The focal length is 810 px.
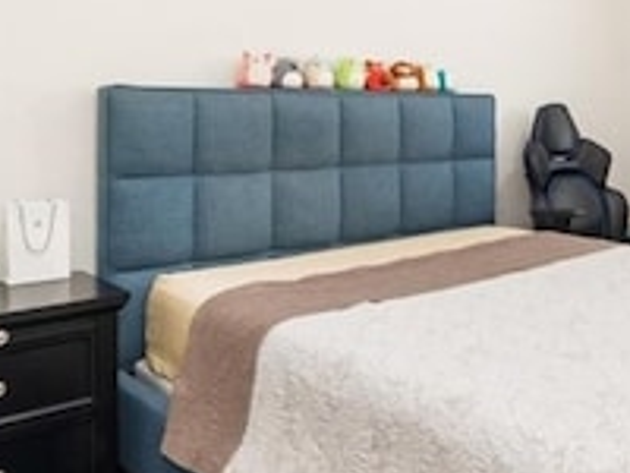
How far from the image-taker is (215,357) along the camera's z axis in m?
2.33

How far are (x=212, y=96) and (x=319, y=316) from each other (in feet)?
3.86

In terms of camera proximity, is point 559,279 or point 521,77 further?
point 521,77

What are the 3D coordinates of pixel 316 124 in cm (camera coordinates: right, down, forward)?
(3, -45, 328)

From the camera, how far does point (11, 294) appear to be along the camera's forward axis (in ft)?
8.77

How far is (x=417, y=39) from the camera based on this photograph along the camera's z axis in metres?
3.71

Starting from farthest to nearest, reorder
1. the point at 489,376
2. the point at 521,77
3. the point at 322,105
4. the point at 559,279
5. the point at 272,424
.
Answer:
the point at 521,77 → the point at 322,105 → the point at 559,279 → the point at 272,424 → the point at 489,376

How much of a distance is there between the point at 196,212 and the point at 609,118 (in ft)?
8.74

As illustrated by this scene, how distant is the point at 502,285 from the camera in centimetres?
248

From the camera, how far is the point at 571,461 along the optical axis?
4.35 feet

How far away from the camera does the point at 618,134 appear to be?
4.60 metres

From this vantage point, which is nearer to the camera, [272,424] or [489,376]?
[489,376]

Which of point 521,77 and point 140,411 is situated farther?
point 521,77

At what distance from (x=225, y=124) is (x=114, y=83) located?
0.39 m

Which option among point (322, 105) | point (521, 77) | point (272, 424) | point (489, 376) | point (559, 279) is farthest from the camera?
point (521, 77)

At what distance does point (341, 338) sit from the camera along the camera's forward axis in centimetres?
201

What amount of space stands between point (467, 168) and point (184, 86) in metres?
1.35

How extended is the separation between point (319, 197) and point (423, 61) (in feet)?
2.99

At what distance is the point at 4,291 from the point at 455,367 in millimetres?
1507

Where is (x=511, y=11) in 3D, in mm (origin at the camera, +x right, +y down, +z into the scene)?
(1028, -1177, 4032)

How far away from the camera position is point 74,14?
291cm

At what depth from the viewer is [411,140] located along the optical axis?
355 centimetres

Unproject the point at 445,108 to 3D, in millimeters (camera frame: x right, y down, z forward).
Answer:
(605, -582, 3633)
